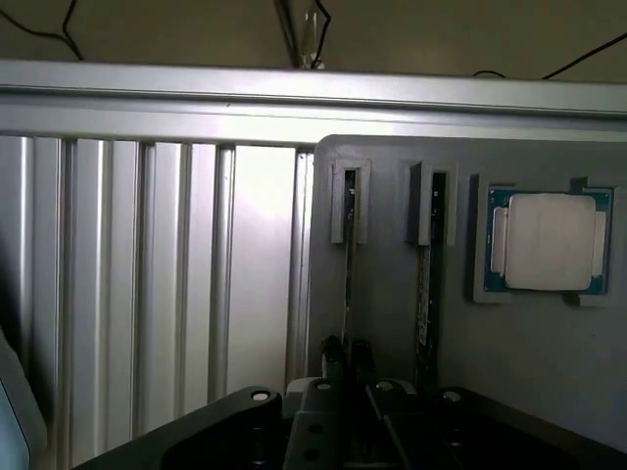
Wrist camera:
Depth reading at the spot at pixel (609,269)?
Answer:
16.7 centimeters
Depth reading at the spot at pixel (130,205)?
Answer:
19.1 centimeters
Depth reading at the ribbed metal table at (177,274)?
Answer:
19.2 centimeters
